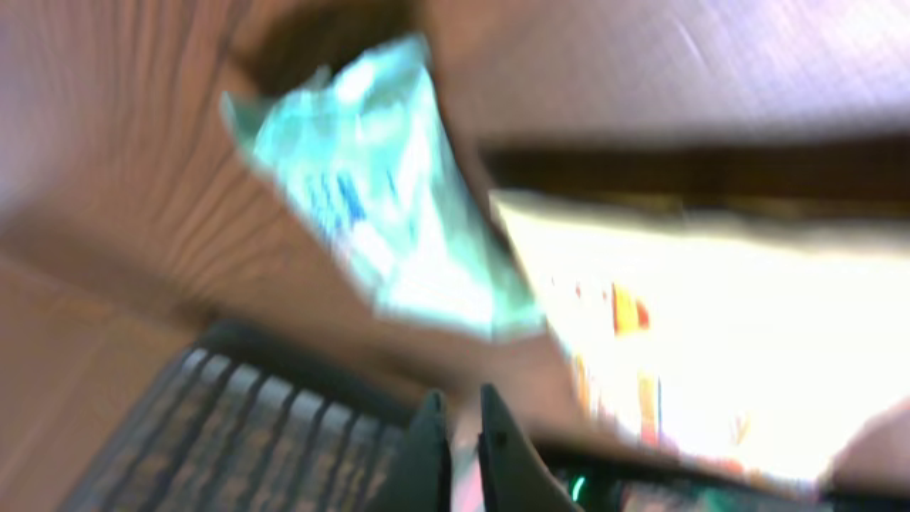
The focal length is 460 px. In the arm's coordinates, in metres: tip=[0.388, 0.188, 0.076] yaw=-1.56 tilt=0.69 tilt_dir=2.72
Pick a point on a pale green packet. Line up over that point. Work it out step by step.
Pale green packet: pixel (346, 141)
Going straight down, the gripper lands at: (543, 145)
Error right in the picture ≈ -0.047 m
Error up in the picture ≈ 0.013 m
Picture right, in the arm's axes = (cos(yaw), sin(yaw)) = (cos(-1.56), sin(-1.56)) = (0.011, -1.000)
Picture up, in the arm's axes = (-sin(yaw), cos(yaw)) = (1.000, 0.011)
Move = error right × picture right + error up × picture up = -0.047 × (0.011, -1.000) + 0.013 × (1.000, 0.011) = (0.012, 0.047) m
Goal = tip + move = (0.388, 0.188) + (0.012, 0.047) = (0.400, 0.235) m
Distance to move = √(0.012² + 0.047²) = 0.049 m
Lined up already (within 0.02 m)? 0.049 ≥ 0.02, so no
